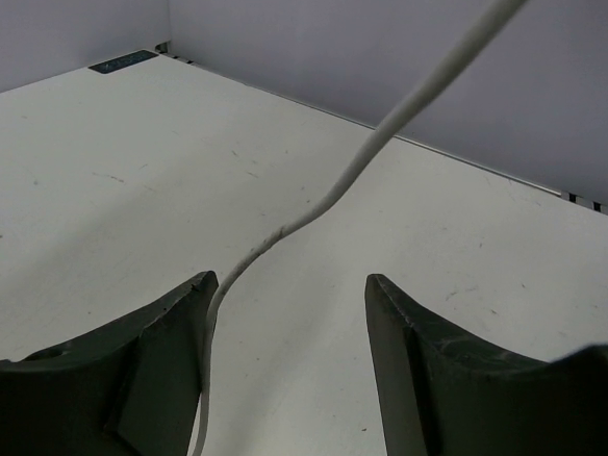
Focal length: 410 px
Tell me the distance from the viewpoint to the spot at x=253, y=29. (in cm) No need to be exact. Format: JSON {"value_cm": 63}
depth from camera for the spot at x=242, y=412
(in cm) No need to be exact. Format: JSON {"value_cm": 25}
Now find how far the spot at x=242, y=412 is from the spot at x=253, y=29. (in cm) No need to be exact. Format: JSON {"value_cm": 57}
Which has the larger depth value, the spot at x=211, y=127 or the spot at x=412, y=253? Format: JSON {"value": "spot at x=211, y=127"}
